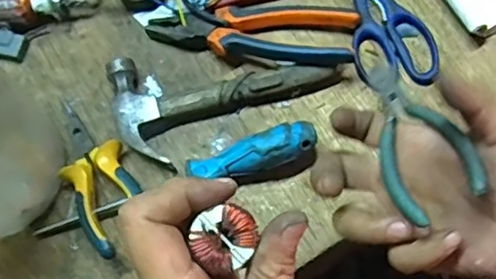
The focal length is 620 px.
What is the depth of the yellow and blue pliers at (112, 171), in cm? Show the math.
Opposite edges: (63, 104), (110, 259)
Physical span across the line of sight: about 14.0 cm
Span in pixels = sqrt((110 - 63)^2 + (259 - 104)^2) = 162 px
Distance from the camera = focal length * physical span / span in pixels = 620 * 14.0 / 162 = 53.6 cm
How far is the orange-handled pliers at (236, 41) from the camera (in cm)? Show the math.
Opposite edges: (152, 20), (334, 67)
Physical span across the line of sight: about 16.9 cm
Span in pixels = sqrt((334 - 152)^2 + (67 - 20)^2) = 188 px
Distance from the camera = focal length * physical span / span in pixels = 620 * 16.9 / 188 = 55.7 cm
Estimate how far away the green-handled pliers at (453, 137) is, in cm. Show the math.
Opposite edges: (378, 63), (427, 229)
Physical span across the line of sight: about 9.6 cm
Span in pixels = sqrt((427 - 378)^2 + (229 - 63)^2) = 173 px
Distance from the camera = focal length * physical span / span in pixels = 620 * 9.6 / 173 = 34.4 cm
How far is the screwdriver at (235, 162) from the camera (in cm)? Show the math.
Opposite edges: (39, 238), (317, 132)
Physical span across the line of sight: about 25.1 cm
Span in pixels = sqrt((317 - 39)^2 + (238 - 132)^2) = 298 px
Distance from the camera = focal length * physical span / span in pixels = 620 * 25.1 / 298 = 52.2 cm
